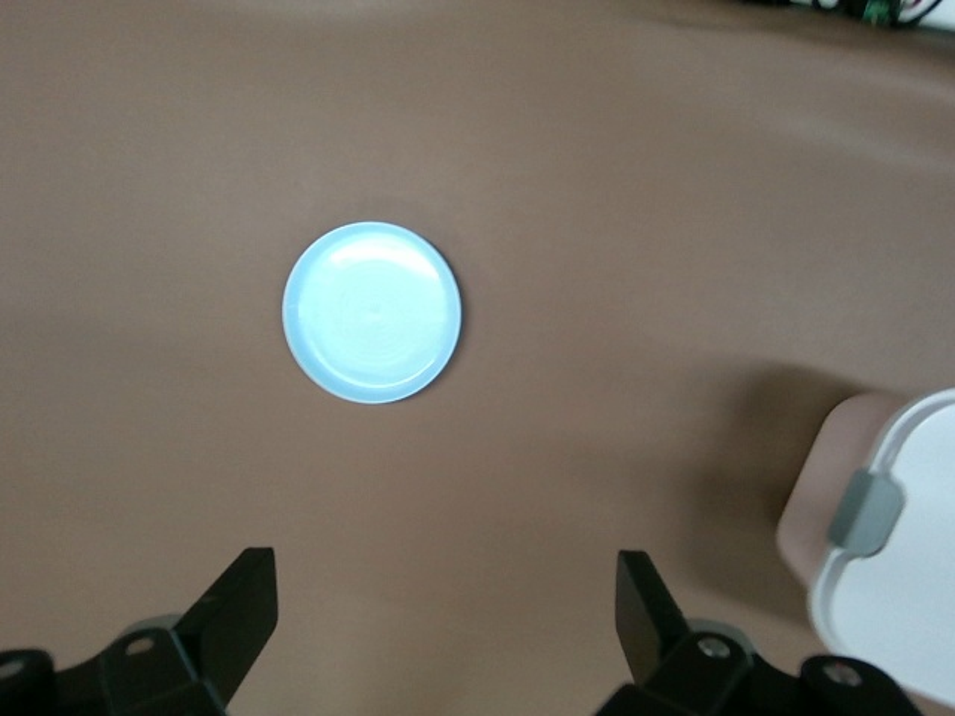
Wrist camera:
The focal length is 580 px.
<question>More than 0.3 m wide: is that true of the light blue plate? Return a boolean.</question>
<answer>false</answer>
